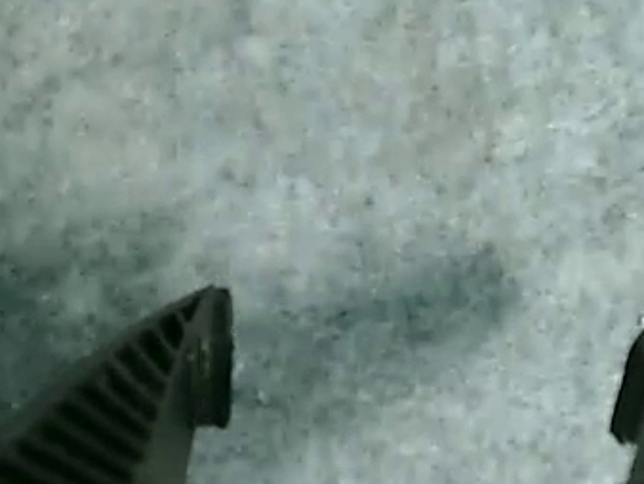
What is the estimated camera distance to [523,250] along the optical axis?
0.144 m

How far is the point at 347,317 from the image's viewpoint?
0.143 metres

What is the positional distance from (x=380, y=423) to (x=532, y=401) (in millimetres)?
25

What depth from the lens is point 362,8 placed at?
14.5 cm

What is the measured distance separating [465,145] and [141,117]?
0.180 ft

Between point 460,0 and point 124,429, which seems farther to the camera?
point 460,0

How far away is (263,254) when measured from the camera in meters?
0.143

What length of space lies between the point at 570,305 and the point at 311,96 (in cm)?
5.5

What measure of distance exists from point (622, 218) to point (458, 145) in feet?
0.097

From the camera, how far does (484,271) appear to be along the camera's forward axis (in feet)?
0.473

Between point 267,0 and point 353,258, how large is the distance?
46 millimetres

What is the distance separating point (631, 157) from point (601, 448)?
48mm

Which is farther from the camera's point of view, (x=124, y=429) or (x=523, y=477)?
(x=523, y=477)

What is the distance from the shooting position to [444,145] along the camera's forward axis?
145 mm

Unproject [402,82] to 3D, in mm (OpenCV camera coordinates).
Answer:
(14, -27, 145)

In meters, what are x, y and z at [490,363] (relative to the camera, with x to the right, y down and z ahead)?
(0.027, 0.020, 0.143)

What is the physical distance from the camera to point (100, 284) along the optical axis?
0.141 metres

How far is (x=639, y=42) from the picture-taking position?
14.6cm

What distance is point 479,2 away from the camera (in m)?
0.146

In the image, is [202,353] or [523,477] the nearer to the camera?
[202,353]

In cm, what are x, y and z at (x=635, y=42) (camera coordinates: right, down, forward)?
(5.4, -3.4, 14.6)
